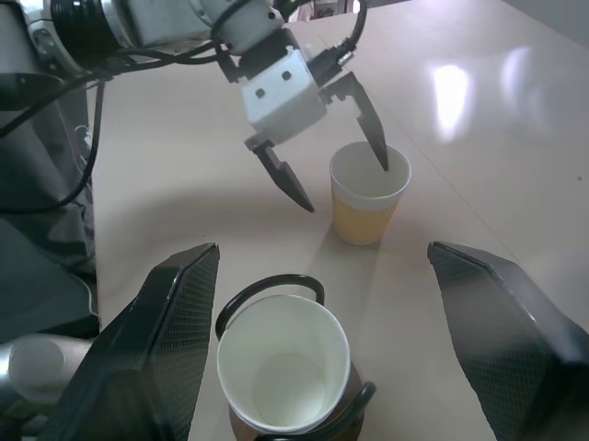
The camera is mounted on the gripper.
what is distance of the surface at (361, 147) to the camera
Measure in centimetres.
Its depth is about 32.6 cm.
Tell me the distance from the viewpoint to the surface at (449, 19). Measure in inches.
I'd say 25.8 in.
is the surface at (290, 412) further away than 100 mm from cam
Yes.
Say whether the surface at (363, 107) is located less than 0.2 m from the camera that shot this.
No.
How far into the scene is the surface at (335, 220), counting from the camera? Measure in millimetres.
Roughly 357 mm from the viewpoint.
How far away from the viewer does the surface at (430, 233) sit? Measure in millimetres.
It's about 366 mm away.
